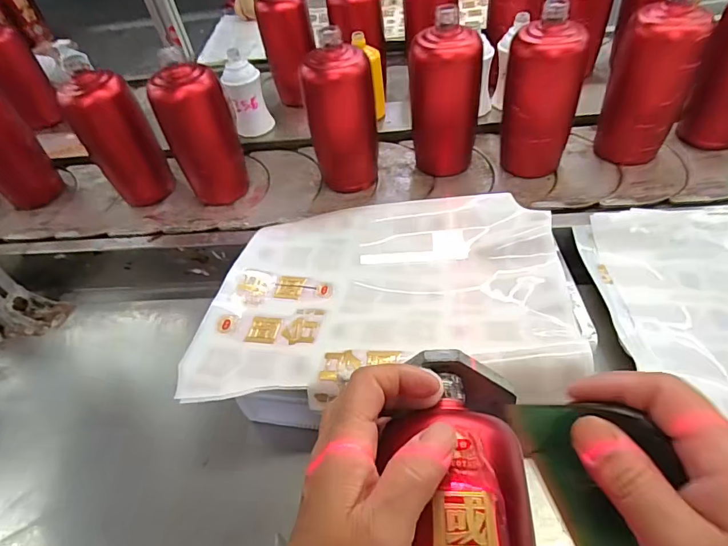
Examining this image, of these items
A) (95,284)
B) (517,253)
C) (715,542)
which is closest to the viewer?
(715,542)

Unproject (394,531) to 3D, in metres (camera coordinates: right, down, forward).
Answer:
(0.013, 0.106, 0.187)

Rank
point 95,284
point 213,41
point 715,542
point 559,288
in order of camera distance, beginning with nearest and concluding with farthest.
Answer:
1. point 715,542
2. point 559,288
3. point 95,284
4. point 213,41

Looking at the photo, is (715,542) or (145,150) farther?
(145,150)

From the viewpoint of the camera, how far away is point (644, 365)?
1.211 ft

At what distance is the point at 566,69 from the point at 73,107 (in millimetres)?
556

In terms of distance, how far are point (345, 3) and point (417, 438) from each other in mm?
664

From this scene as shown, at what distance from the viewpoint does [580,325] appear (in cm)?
35.7

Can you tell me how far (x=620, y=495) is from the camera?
0.183m

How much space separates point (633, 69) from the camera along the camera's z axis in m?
0.513

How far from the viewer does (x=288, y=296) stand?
0.433m

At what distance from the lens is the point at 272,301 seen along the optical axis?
0.426 meters

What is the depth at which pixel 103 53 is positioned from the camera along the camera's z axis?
1231mm

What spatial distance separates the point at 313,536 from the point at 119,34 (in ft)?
4.746

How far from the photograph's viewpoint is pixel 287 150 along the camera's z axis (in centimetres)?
68.9

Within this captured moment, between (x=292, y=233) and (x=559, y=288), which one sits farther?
(x=292, y=233)

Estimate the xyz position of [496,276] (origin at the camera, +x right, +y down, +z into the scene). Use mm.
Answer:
(123, 3, 422)

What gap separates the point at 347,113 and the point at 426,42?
0.116 m

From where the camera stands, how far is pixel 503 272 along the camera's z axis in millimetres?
423

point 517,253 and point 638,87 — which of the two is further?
point 638,87

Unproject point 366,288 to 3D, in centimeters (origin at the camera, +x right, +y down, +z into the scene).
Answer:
(0.2, 1.5, 43.1)

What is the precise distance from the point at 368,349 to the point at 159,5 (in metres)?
0.885

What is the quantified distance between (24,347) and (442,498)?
0.525 metres
